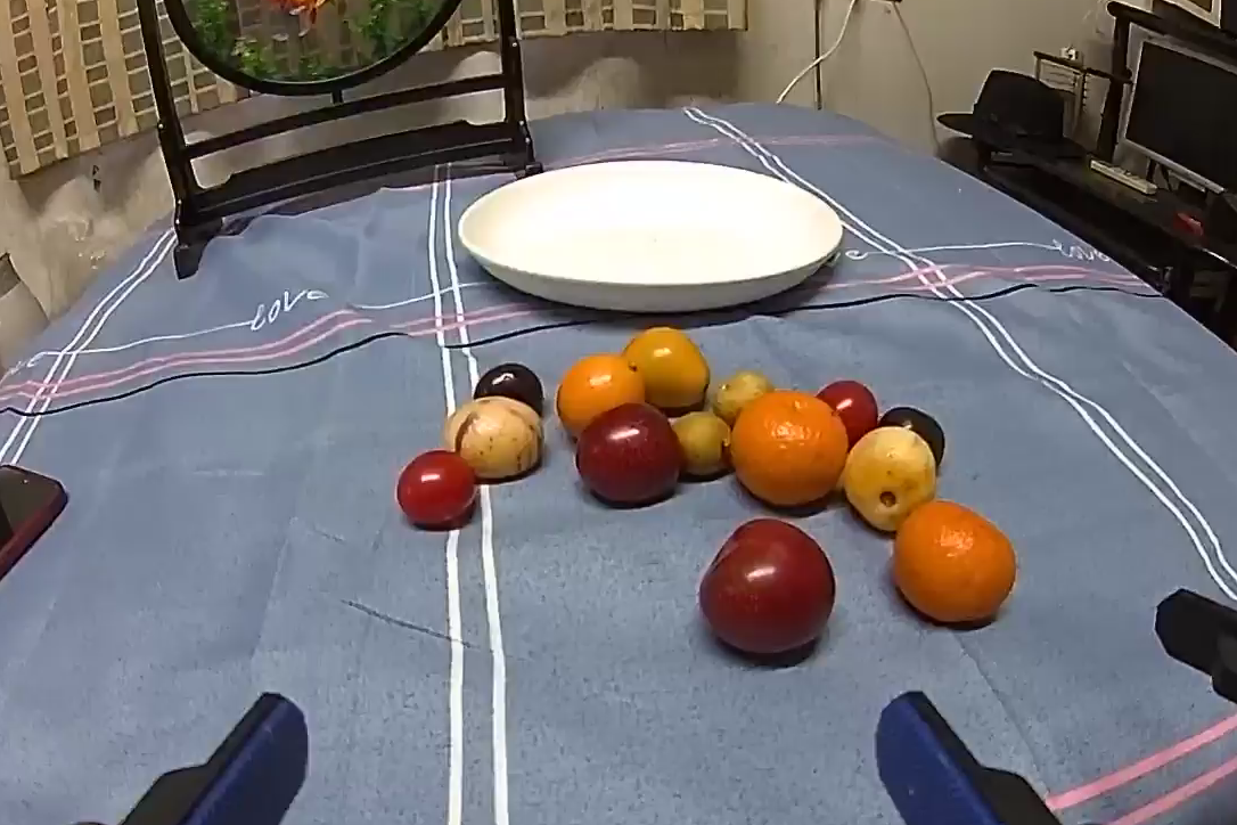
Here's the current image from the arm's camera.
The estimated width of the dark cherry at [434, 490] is 3.1 centimetres.
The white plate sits 48.2 centimetres from the camera.
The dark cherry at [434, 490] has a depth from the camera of 26.2 centimetres.
